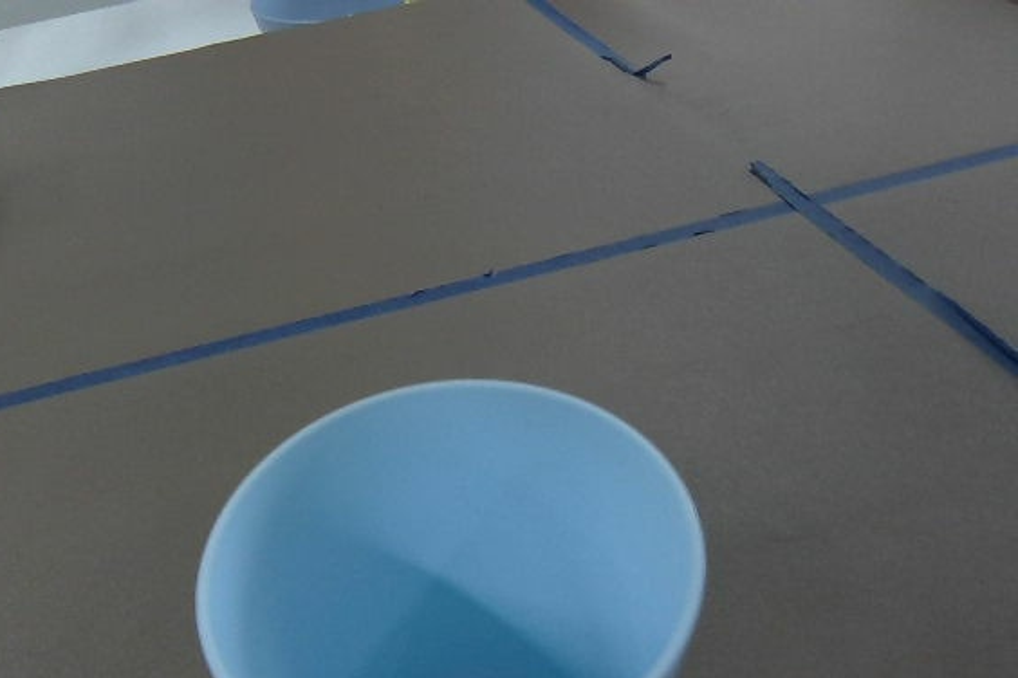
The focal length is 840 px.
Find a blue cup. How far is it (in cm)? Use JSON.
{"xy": [453, 577], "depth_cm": 17.6}
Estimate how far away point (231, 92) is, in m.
0.536
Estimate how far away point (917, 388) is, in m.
0.259
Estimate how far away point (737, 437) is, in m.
0.254
